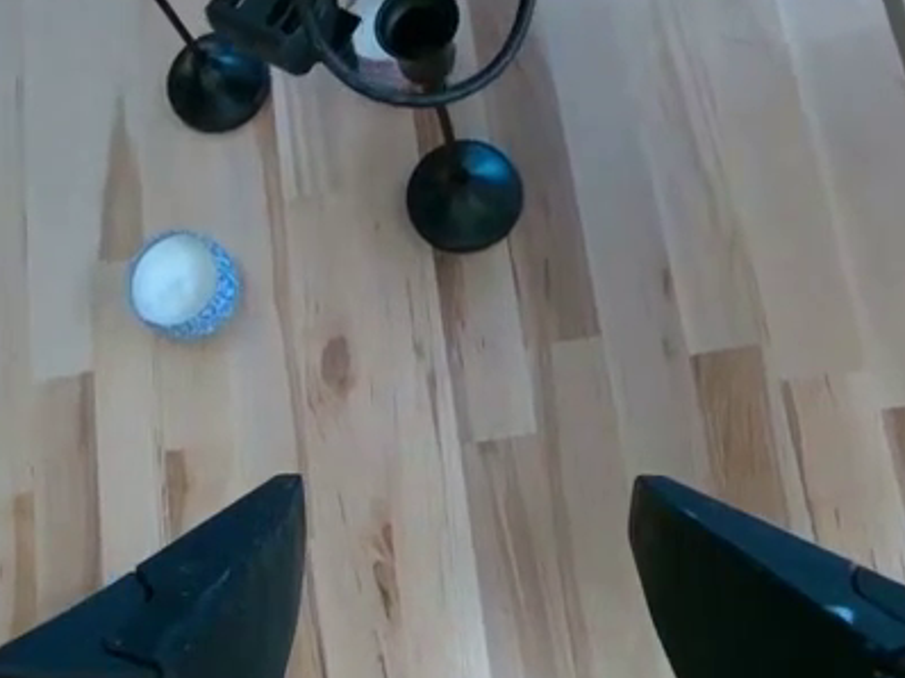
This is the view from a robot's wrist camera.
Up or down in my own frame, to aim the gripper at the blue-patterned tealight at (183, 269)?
You'd move down.
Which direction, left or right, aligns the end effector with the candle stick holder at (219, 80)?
From what I can see, left.
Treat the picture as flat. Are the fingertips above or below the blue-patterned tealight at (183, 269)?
In the picture, the fingertips are below the blue-patterned tealight at (183, 269).
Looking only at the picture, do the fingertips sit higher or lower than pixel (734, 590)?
In the picture, the fingertips appear higher than pixel (734, 590).
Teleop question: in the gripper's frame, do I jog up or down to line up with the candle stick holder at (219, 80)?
It's up in the gripper's frame.
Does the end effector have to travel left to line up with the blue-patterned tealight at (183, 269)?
yes
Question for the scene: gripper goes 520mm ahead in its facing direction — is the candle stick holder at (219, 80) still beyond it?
no
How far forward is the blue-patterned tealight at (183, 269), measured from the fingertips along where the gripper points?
Approx. 33.0cm.
